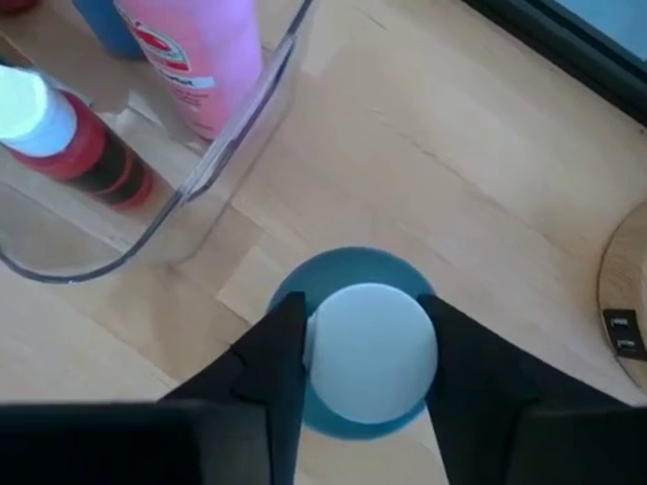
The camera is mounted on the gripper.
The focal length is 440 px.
- Please tell me the depth of point x=573, y=209 as seen from the camera. Give it in centimetres. Number only.
= 26.7
- point x=22, y=138 vs point x=312, y=367, which is further away
= point x=22, y=138
- is point x=312, y=359 more distant from the lens than point x=643, y=159
Return a boolean.
= False
- Work out how far point x=588, y=237 is from the camera's viewpoint. Give it in centimetres. Number only.
= 26.6
- What distance is there between point x=312, y=359 and point x=643, y=159, in centimetres? Number only.
= 28.6
- Estimate depth: point x=356, y=187. Give it in centimetres. Number only.
= 25.6
